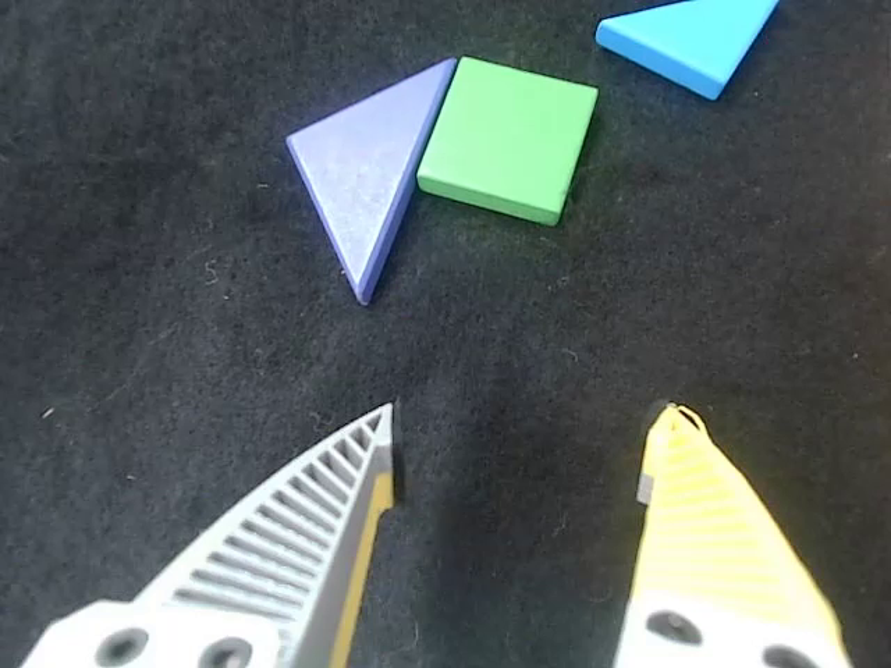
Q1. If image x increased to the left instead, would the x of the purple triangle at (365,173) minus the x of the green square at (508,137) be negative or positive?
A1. Positive.

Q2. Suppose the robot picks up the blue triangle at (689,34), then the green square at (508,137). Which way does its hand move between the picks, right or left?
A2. Left.

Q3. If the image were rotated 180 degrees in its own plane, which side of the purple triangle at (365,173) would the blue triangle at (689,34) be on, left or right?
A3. Left.

